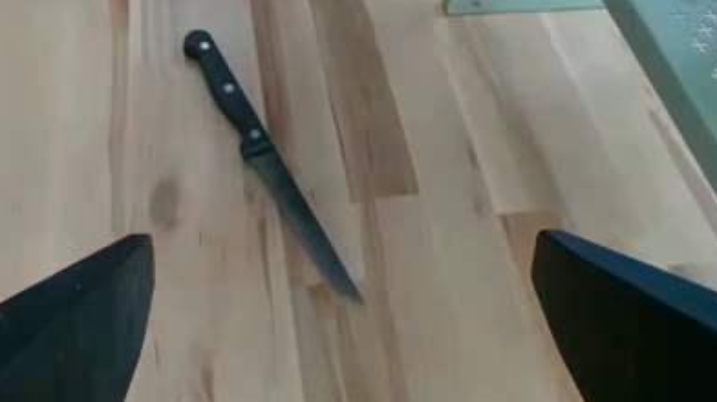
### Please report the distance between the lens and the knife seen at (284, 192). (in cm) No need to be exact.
35 centimeters

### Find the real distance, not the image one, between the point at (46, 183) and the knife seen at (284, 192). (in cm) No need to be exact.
14 centimeters

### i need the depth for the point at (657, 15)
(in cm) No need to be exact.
25 centimeters

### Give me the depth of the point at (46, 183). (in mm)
329 millimeters

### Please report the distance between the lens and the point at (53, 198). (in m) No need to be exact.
0.33 meters

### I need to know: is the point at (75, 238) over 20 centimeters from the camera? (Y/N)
Y

